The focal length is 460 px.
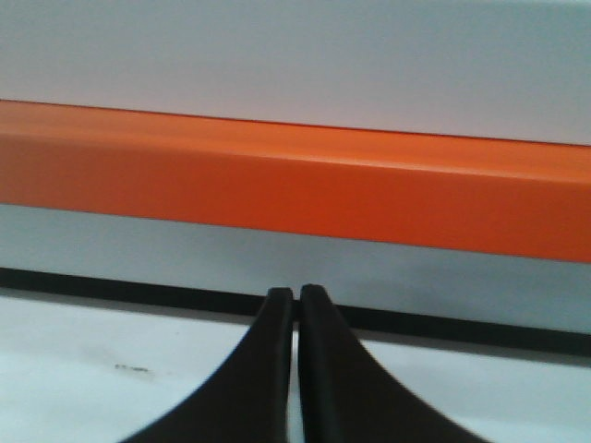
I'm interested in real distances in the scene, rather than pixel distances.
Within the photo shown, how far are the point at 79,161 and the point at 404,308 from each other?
118mm

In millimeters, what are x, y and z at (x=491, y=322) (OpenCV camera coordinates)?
(71, 42, 167)

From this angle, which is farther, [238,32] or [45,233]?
[45,233]

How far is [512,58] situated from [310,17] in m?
0.052

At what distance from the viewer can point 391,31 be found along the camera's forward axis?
11.6cm

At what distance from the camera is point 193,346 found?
0.164 meters

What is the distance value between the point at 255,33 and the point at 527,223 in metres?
0.091

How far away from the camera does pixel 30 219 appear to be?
0.174m

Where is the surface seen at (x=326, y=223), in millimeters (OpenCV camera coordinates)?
(9, 5, 134)

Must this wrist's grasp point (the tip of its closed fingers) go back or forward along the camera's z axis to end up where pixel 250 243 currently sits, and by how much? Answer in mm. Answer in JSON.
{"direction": "forward", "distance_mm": 43}

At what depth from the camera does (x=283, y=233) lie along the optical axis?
15.7 cm

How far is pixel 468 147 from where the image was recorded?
0.423 ft

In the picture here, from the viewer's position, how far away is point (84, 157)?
13.7 cm

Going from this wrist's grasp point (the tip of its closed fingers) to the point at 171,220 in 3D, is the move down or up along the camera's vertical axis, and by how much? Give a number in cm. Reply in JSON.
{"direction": "up", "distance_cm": 2.6}

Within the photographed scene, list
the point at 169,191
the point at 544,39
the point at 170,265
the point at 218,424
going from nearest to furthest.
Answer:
the point at 218,424 < the point at 544,39 < the point at 169,191 < the point at 170,265

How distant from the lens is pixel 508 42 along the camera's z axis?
4.46 inches

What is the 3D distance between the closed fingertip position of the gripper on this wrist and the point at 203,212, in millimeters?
43

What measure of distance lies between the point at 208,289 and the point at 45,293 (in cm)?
6.5

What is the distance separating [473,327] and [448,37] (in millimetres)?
105

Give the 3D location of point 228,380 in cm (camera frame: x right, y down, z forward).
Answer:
(-1.1, 2.8, 7.4)

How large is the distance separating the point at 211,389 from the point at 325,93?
86 millimetres

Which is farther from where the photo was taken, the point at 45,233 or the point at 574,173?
the point at 45,233

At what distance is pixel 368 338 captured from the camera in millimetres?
162

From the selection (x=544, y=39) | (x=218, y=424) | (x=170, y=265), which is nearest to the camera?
(x=218, y=424)

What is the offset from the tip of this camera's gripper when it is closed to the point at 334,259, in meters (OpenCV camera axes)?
(0.014, -0.011, 0.037)

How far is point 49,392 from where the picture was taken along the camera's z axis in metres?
0.150

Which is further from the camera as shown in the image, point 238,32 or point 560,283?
point 560,283
